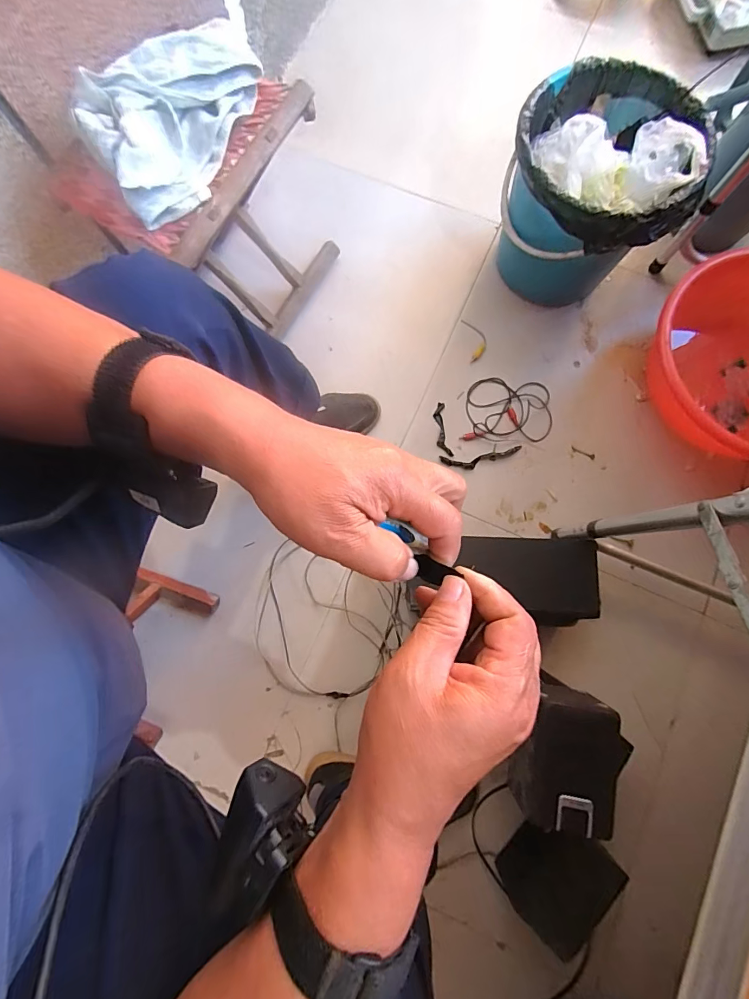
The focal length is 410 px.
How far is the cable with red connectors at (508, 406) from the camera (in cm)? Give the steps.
Opposite edges: (465, 412), (551, 412)
Physical size ≈ 16.4 cm
Apparent size = 551 - 465 = 86 px
Depth = focal length * physical size / apparent size = 410 * 16.4 / 86 = 78.2 cm
